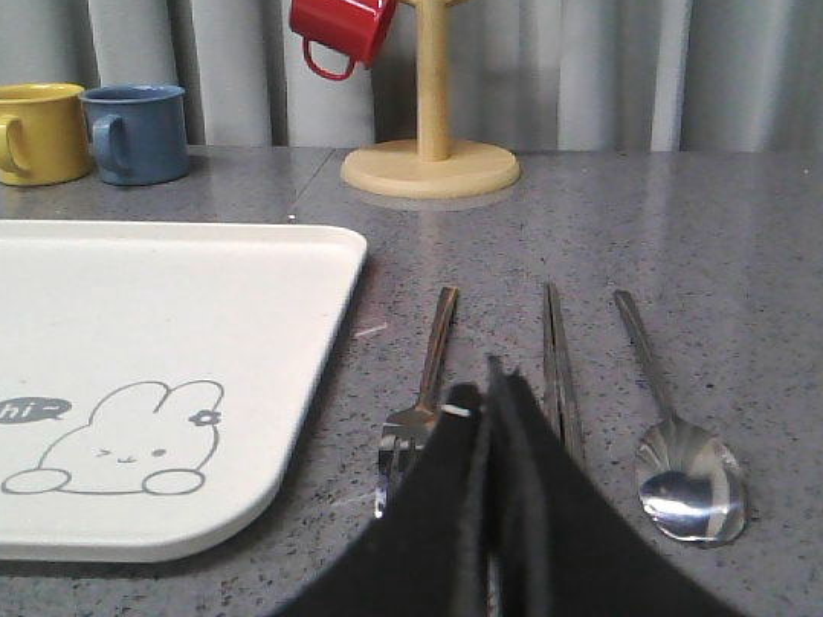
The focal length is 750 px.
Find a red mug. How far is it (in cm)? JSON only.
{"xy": [341, 11], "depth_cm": 54.2}
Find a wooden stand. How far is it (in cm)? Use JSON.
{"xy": [432, 81], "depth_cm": 61.4}
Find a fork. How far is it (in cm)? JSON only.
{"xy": [411, 423], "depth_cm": 27.9}
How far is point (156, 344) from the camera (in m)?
0.351
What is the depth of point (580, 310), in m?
0.392
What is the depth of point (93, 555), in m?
0.216
